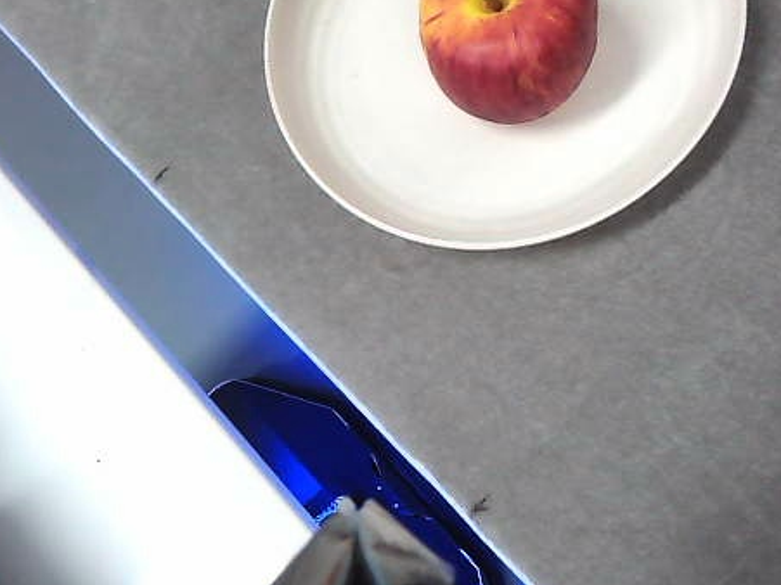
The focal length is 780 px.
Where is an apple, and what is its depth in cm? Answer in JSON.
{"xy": [508, 28], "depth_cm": 28.7}
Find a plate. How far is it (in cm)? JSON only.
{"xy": [435, 175], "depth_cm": 35.0}
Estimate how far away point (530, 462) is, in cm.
32.3
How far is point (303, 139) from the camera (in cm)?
35.3
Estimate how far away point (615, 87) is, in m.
0.339
